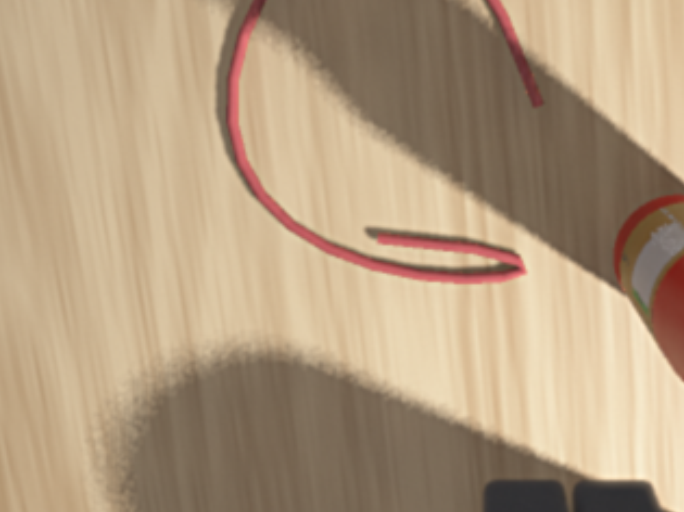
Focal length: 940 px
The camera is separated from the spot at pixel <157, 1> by 30.7 centimetres.
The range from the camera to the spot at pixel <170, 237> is 32.5 centimetres.
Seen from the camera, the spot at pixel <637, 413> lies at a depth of 32.1 centimetres.
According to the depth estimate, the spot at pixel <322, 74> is 30.6 centimetres from the camera.
